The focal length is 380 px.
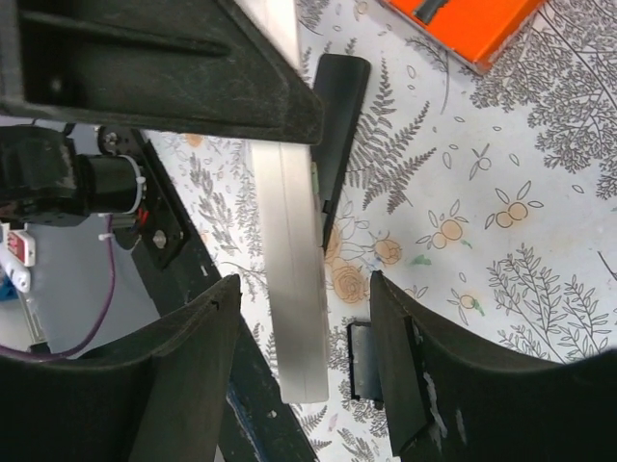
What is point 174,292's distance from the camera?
410 millimetres

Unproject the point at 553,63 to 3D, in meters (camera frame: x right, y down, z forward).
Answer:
(0.121, -0.085, 0.185)

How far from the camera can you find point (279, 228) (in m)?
0.128

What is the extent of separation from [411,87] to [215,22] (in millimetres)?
157

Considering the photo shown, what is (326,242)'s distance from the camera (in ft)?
0.900

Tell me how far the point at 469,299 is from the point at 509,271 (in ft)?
0.092

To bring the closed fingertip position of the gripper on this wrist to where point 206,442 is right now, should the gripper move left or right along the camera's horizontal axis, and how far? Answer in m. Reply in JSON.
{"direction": "left", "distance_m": 0.026}

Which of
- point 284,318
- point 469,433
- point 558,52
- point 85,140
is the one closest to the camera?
point 469,433

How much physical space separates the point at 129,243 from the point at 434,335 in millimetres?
449

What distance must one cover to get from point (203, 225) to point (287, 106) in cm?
27.3

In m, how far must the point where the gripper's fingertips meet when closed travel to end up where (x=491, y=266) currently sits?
0.120

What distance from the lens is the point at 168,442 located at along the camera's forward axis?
7.4 centimetres

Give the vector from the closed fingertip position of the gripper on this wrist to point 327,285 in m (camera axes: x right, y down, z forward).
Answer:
(0.015, 0.018, 0.132)

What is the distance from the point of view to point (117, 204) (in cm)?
39.2

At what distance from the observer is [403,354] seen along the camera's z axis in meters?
0.097

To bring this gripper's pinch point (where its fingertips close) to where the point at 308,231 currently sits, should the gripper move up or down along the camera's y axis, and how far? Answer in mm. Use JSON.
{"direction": "up", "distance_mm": 20}

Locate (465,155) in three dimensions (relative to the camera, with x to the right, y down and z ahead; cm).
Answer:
(8.9, -4.5, 21.5)

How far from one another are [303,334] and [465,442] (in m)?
0.081

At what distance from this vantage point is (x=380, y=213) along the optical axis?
0.822 ft

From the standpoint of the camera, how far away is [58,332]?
0.643m

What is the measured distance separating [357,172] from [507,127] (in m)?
0.094

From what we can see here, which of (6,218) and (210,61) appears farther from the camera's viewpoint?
(6,218)

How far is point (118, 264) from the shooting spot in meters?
0.486

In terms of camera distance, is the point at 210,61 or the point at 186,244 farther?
the point at 186,244

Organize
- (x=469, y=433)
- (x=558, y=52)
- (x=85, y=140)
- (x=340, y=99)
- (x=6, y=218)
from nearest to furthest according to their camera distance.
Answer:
(x=469, y=433), (x=558, y=52), (x=340, y=99), (x=6, y=218), (x=85, y=140)

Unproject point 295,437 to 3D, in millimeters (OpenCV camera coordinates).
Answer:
(-11, 170, 316)

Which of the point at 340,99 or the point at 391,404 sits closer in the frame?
the point at 391,404
